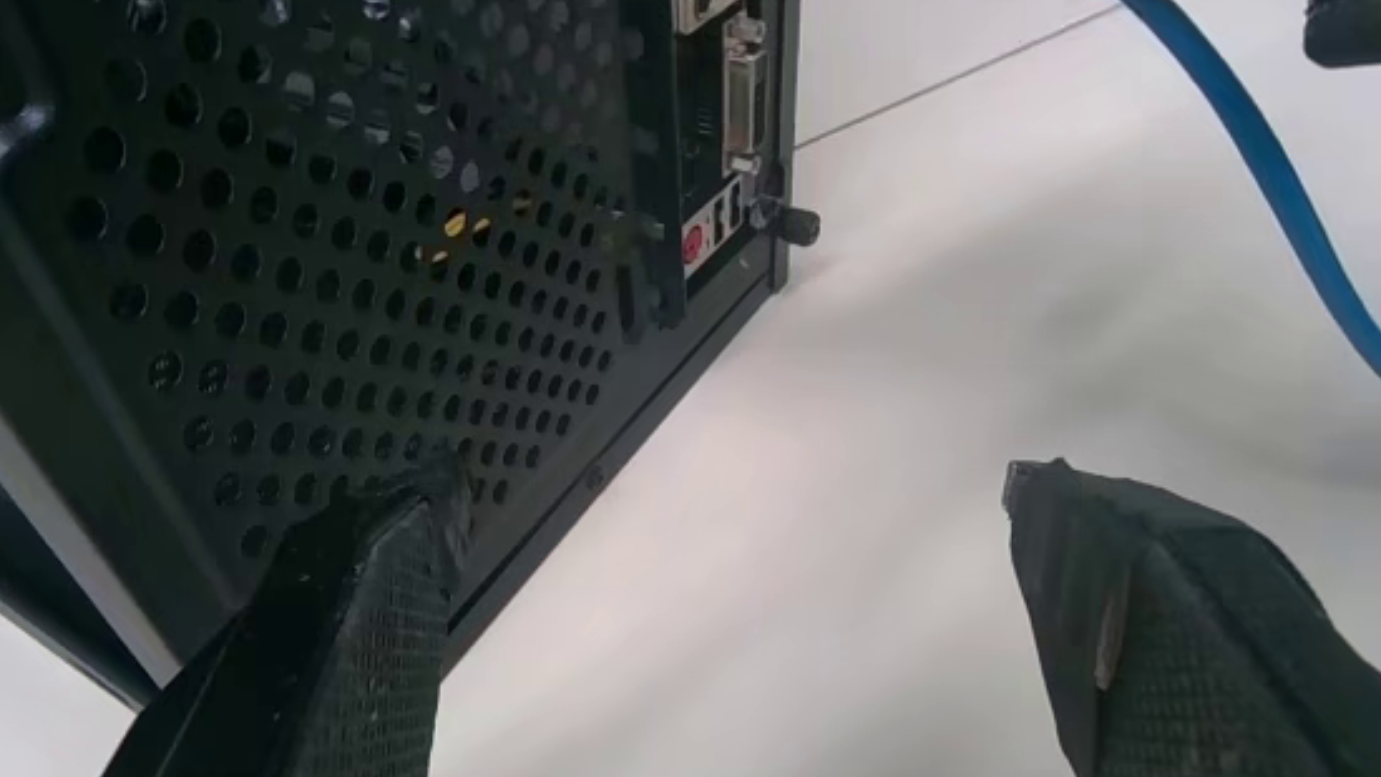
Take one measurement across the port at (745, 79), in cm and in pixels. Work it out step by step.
Real size ≈ 3.5 cm
Opposite edges: (745, 16), (745, 169)
Apparent size = 169 - 16 = 153 px
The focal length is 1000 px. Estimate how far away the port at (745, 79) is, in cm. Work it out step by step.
Distance = focal length · real size / apparent size = 1000 · 3.5 / 153 = 22.9 cm
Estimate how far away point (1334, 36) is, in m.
0.128
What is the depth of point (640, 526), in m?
0.225
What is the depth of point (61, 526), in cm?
11.7
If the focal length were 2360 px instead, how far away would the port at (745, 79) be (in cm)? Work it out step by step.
Distance = focal length · real size / apparent size = 2360 · 3.5 / 153 = 54.0 cm
